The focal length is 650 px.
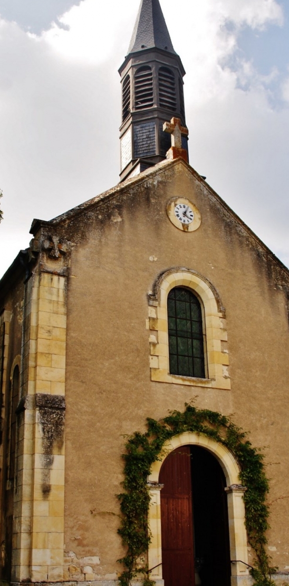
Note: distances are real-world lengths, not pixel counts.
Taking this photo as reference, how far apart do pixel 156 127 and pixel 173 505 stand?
11028 mm

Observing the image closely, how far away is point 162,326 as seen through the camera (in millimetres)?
13732

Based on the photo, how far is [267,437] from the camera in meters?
14.2

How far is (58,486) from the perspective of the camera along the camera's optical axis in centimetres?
1120

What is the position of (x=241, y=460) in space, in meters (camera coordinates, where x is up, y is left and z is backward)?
(-3.55, -2.06, -13.61)

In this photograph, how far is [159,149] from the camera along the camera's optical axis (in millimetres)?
18914

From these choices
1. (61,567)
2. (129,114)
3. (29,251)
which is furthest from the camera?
(129,114)

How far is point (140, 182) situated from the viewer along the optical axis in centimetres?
1462

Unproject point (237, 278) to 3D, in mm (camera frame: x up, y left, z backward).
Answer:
(340, -2203, -15369)

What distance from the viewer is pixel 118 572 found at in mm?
11415

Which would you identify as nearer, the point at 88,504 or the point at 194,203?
the point at 88,504

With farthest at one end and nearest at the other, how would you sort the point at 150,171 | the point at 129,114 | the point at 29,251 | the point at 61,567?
the point at 129,114, the point at 150,171, the point at 29,251, the point at 61,567

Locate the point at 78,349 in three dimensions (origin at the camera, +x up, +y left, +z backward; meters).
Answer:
(-1.08, 1.28, -12.47)

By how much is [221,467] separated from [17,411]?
15.2 ft

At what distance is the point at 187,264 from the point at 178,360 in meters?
2.22

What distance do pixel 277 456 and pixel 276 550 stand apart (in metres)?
1.97

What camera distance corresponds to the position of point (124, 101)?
2088cm

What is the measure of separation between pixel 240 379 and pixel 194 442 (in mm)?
1977

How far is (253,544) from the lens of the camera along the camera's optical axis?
1311 cm

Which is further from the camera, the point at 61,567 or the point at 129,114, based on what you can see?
the point at 129,114

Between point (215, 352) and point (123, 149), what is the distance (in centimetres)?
859

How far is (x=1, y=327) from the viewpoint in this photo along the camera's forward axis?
1456 centimetres
